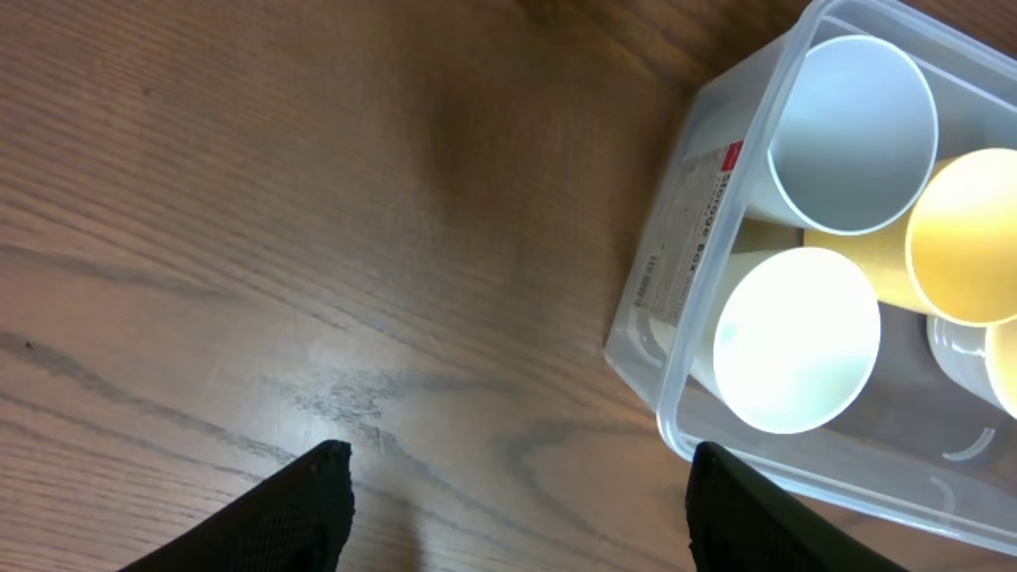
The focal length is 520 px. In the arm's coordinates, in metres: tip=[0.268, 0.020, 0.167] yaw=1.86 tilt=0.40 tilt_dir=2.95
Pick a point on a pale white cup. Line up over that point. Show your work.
Pale white cup: at (788, 343)
Spot straight below the gripper: (443, 319)
Gap right in the image ≈ 0.137 m
Gap up in the image ≈ 0.000 m
Image right, in the arm's axes = (cos(yaw), sin(yaw)) = (cos(1.86), sin(1.86)) = (-0.285, 0.958)
Image up, in the arm's axes = (-sin(yaw), cos(yaw)) = (-0.958, -0.285)
Move = gap right * image right + gap up * image up = 0.137 * (-0.285, 0.958) + 0.000 * (-0.958, -0.285) = (-0.039, 0.131) m
New position = tip + move = (0.268, 0.020) + (-0.039, 0.131) = (0.229, 0.151) m
Distance to move = sqrt((-0.039)^2 + 0.131^2) = 0.137 m
Lined up to begin with (within 0.02 m)? 0.137 >= 0.02, so no
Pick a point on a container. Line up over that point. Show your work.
Container: at (909, 461)
Spot straight below the gripper: (443, 319)
Gap right in the image ≈ 0.299 m
Gap up in the image ≈ -0.099 m
Image right, in the arm's axes = (cos(yaw), sin(yaw)) = (cos(1.86), sin(1.86)) = (-0.285, 0.958)
Image up, in the arm's axes = (-sin(yaw), cos(yaw)) = (-0.958, -0.285)
Move = gap right * image right + gap up * image up = 0.299 * (-0.285, 0.958) + (-0.099) * (-0.958, -0.285) = (0.010, 0.315) m
New position = tip + move = (0.268, 0.020) + (0.010, 0.315) = (0.278, 0.335) m
Distance to move = sqrt(0.010^2 + 0.315^2) = 0.315 m
Lined up to begin with (within 0.02 m)? 0.315 >= 0.02, so no
